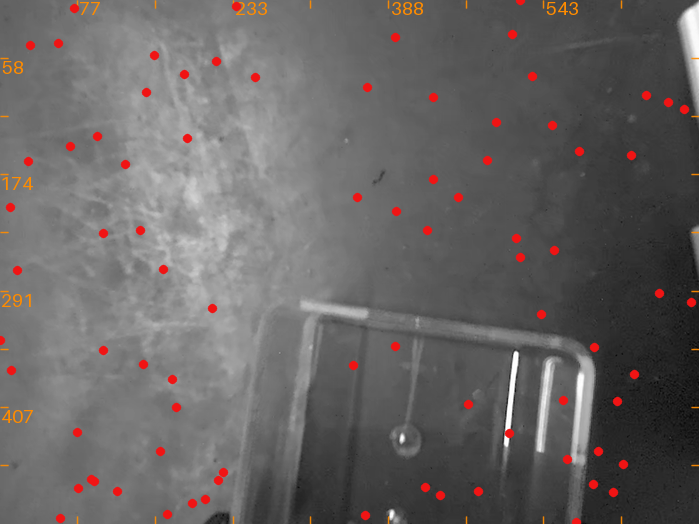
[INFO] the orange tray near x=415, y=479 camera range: 9.4 cm
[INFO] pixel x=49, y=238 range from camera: 10.8 cm
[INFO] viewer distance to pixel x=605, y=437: 9.7 cm
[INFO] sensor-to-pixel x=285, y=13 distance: 10.5 cm
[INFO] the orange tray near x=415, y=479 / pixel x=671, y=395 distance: 5.6 cm
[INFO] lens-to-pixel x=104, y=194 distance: 10.8 cm
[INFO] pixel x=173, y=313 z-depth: 10.6 cm
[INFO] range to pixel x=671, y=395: 9.6 cm
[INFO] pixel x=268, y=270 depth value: 10.4 cm
